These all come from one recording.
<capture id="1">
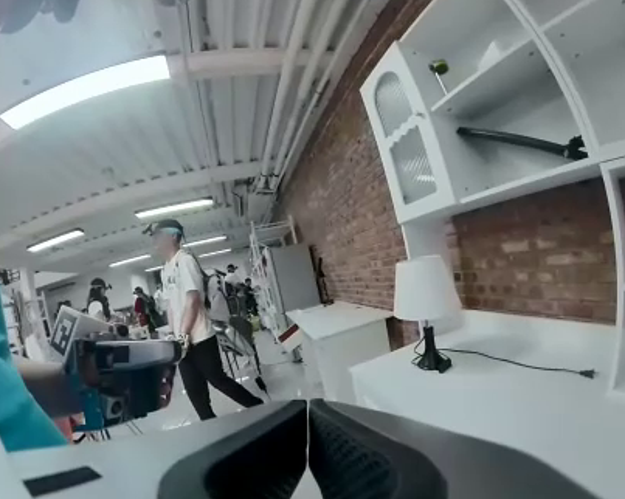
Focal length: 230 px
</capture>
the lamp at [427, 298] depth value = 2 ft.
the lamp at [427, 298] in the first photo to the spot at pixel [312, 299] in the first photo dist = 8 ft.
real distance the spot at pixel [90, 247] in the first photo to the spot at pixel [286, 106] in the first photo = 14 ft.
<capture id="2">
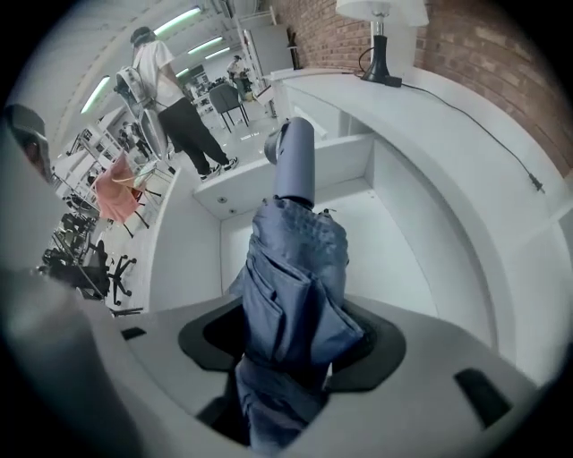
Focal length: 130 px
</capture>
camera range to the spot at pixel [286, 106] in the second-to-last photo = 7 ft.
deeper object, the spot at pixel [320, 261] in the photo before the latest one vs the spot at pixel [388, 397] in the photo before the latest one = The spot at pixel [320, 261] in the photo before the latest one.
